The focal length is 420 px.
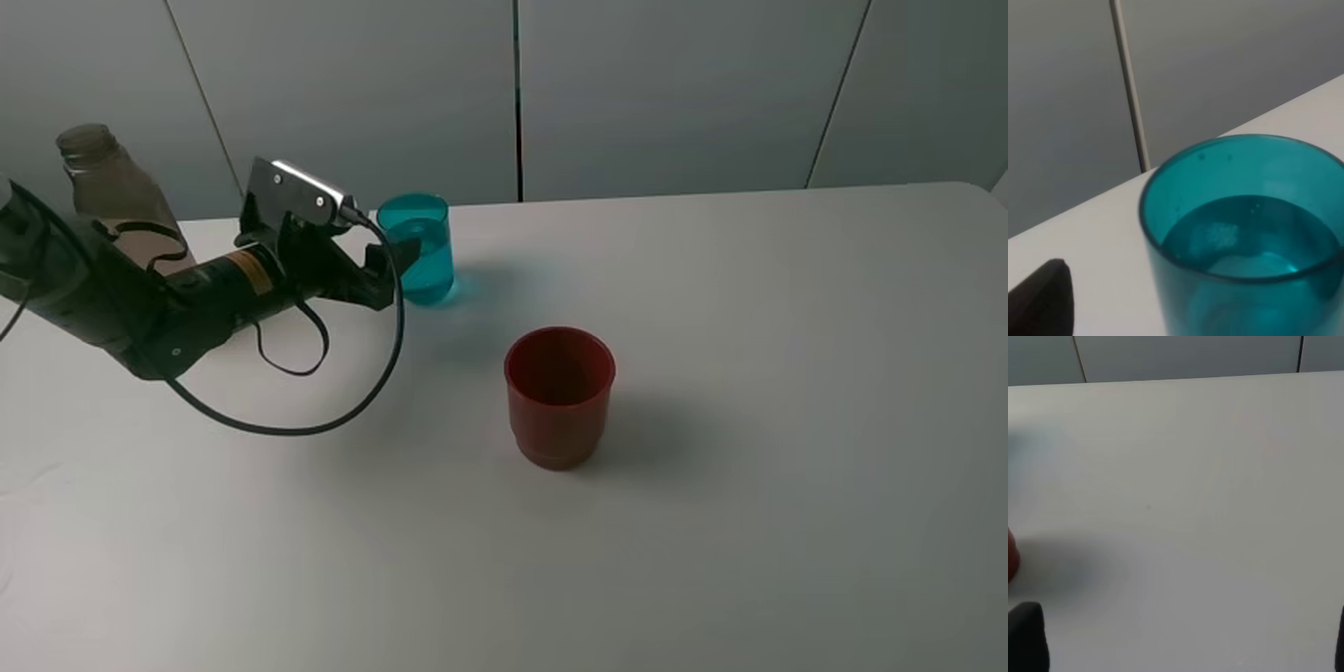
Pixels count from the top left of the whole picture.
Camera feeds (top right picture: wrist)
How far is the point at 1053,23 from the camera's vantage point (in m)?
0.366

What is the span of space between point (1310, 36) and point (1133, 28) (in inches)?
9.32

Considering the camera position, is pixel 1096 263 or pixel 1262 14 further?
pixel 1262 14

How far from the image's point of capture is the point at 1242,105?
20.89 inches

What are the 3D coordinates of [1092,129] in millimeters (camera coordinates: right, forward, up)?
(-84, 433, 39)

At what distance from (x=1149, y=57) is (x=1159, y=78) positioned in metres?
0.026

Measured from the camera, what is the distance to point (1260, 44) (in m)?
0.497

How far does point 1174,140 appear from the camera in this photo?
1.650 feet

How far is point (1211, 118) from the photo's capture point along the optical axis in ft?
1.690

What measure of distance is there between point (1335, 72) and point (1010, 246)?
47.9 centimetres

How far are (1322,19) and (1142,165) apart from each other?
0.283 metres

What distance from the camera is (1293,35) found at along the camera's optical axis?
513 mm

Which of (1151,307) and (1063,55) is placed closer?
(1151,307)

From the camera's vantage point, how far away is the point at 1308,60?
545 mm

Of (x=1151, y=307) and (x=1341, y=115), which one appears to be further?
(x=1341, y=115)

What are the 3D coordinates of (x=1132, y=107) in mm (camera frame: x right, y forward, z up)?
(-46, 458, 65)

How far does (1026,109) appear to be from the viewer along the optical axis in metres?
0.386
